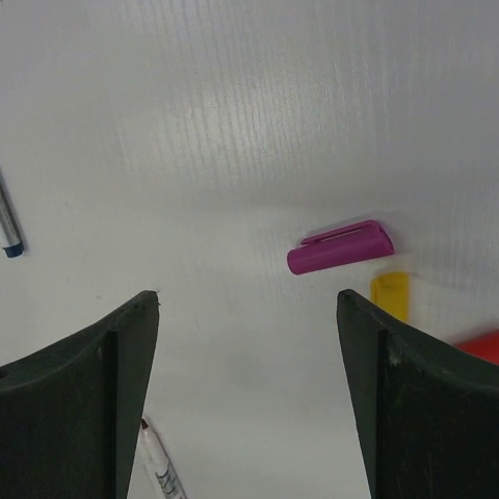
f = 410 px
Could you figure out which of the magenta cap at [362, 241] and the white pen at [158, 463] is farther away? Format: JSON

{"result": "white pen"}

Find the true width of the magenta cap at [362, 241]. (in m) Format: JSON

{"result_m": 0.014}

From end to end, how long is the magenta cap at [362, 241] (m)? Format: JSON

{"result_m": 0.041}

